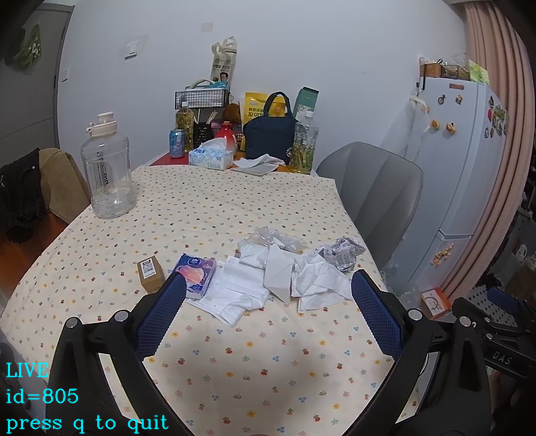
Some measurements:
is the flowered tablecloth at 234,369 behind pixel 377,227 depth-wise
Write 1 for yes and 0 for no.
0
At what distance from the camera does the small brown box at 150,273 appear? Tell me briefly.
Estimated at 9.3 in.
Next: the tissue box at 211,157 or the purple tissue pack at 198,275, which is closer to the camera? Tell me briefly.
The purple tissue pack sits closer.
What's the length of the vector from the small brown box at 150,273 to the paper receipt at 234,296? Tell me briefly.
4.6 in or so.
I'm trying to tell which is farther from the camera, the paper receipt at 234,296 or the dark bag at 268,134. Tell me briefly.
The dark bag is deeper.
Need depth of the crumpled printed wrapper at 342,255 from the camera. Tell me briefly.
11.6 in.
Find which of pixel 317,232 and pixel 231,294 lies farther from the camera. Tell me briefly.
Pixel 317,232, by depth.
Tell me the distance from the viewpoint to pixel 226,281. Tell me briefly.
It's about 11.0 in away.
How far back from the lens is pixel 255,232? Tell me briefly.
Around 13.0 in.
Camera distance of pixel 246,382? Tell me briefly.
Around 6.4 in.
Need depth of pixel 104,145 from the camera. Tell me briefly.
It's roughly 11.8 in from the lens.
